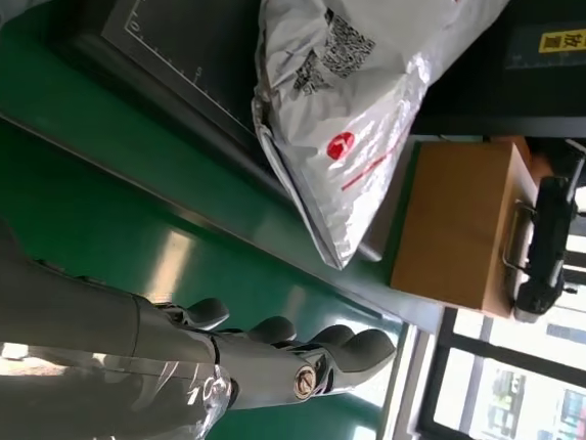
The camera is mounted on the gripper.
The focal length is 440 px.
Q1. the surface at (552, 294) further than 1 m from cam
Write 1 for yes and 0 for no.
A1. 0

Q2. Tell me whether the surface at (439, 104) is closer to the camera than the surface at (335, 37). Write 1 for yes and 0 for no.
A2. 0

Q3. Camera-to-surface at (165, 40) range? (Unit: metres)
A3. 0.232 m

Q4. How far from the camera would you say the surface at (497, 41) is? (Unit: metres)
A4. 0.449 m

Q5. How far away does the surface at (133, 115) sit from the point where this was shot? (Unit: metres)
A5. 0.260 m

Q6. Please report the distance between the lens and the surface at (15, 30). (Unit: metres)
A6. 0.204 m

